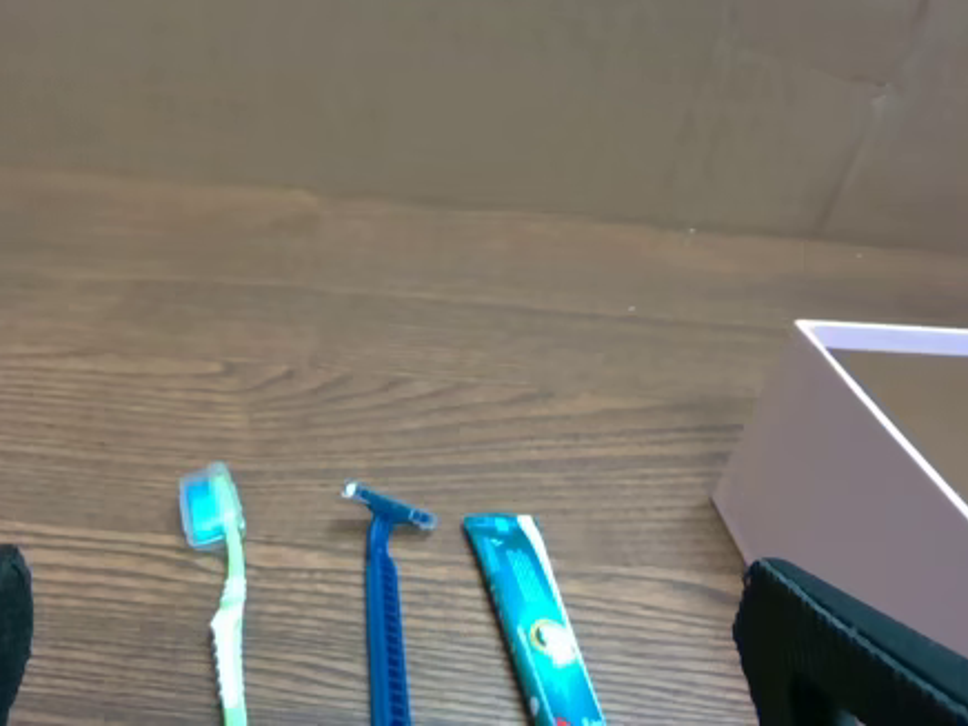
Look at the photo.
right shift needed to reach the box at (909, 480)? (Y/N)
Y.
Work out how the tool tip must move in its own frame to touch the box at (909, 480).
17.1 cm to the right; 7.6 cm down; 11.9 cm forward.
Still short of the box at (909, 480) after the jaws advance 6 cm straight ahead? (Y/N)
Y.
